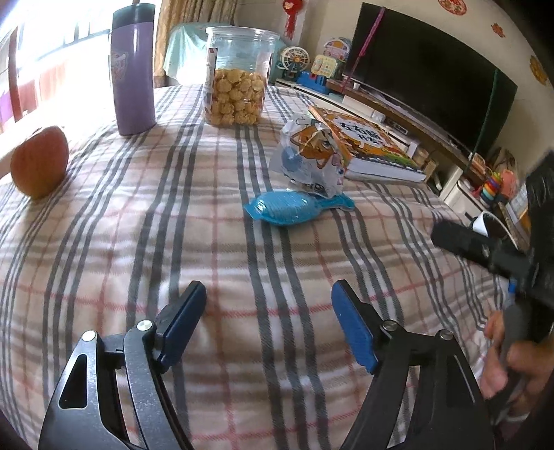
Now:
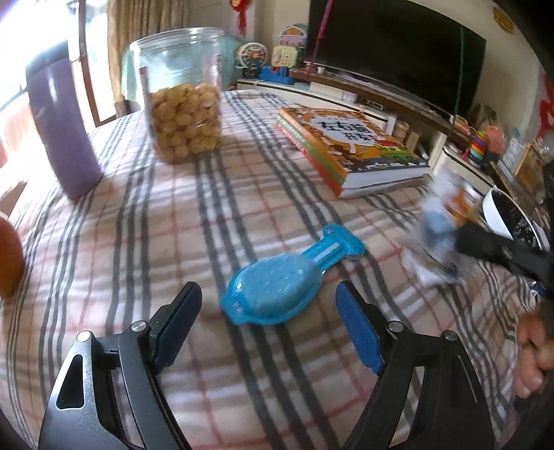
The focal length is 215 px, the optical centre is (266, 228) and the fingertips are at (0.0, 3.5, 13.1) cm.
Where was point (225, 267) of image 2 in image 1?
[251, 193]
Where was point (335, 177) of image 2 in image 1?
[343, 160]
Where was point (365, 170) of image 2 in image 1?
[367, 159]
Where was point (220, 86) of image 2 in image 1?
[268, 77]
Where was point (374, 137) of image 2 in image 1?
[383, 143]
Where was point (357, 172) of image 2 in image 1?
[359, 158]
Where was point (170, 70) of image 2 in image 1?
[232, 55]
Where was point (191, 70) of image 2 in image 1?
[248, 60]
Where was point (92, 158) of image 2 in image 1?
[152, 107]
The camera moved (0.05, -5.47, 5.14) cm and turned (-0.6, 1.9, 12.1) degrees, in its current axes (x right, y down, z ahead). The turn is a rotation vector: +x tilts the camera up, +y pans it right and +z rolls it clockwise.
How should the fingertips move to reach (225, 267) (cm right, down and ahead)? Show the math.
Same point in image 1: (251, 193)
Lens distortion: small
With the camera's turn undone = (251, 193) rotated by (0.6, -1.9, -12.1) degrees = (237, 195)
Parallax in y = 195 − 267 = -72 px
Pixels from centre = 195 − 228 = -33 px
Depth = (focal length × move down − pixels from centre × move ahead) ÷ parallax = (215 × (-5.47) − (-33) × 5.14) ÷ (-72) = (-1176.05 − (-169.62)) ÷ (-72) = -1006.43 ÷ (-72) = 14.0 cm
Right of the camera = (x − centre x) × depth ÷ focal length = (225 − 266) × 14.0 ÷ 215 = -2.7 cm
Down from the camera = (y − centre y) × depth ÷ focal length = (267 − 228) × 14.0 ÷ 215 = 2.5 cm
From the fingertips = (right, down, depth) − fingertips = (-2.7, 2.5, 14.0) − (0.0, 3.5, 13.1) = (-2.7, -1.0, 0.9) cm
Would closing now pinch that exact spot? maybe
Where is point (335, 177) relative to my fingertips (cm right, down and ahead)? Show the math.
Same point in image 1: (343, 160)
Lens distortion: too large to triangulate
Depth ≈ 19.5 cm
Right of the camera ≈ 6.6 cm
Down from the camera ≈ -4.8 cm
From the fingertips = (right, down, depth) − fingertips = (6.6, -4.8, 19.5) − (0.0, 3.5, 13.1) = (6.6, -8.3, 6.4) cm
Would closing now pinch that exact spot? no
